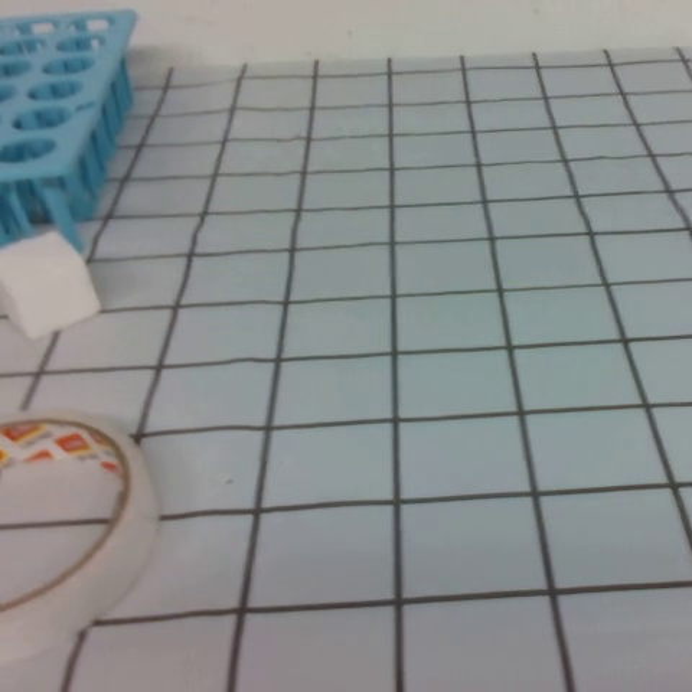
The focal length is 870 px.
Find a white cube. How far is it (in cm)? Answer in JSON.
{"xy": [46, 284], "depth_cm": 33.9}
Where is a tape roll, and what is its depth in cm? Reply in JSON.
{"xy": [43, 616], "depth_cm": 24.3}
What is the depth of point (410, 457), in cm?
29.9
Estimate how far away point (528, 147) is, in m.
0.46
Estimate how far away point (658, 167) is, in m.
0.44
